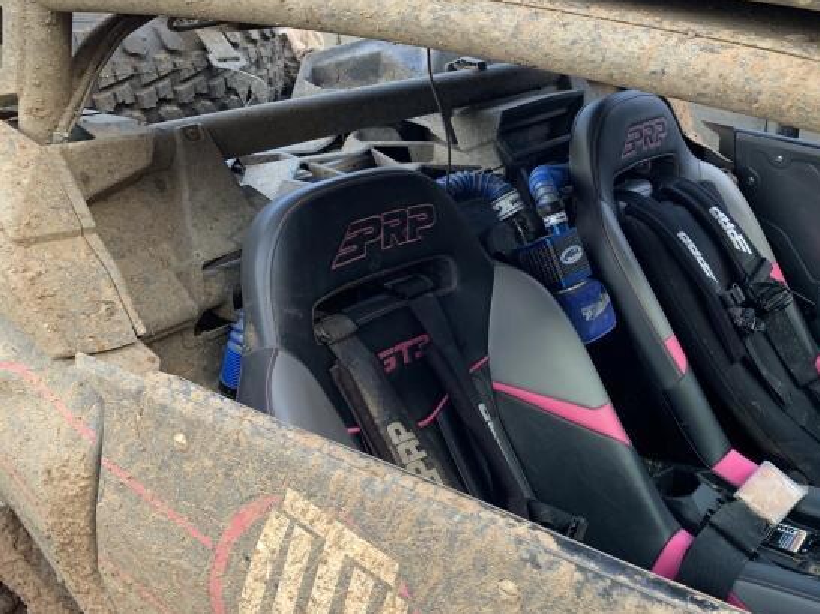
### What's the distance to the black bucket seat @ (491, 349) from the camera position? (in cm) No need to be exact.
198 cm

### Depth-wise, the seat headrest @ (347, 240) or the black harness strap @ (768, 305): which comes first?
The seat headrest

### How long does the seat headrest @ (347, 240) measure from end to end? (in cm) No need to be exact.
28 cm

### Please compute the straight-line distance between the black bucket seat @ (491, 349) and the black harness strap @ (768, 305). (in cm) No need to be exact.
52 cm

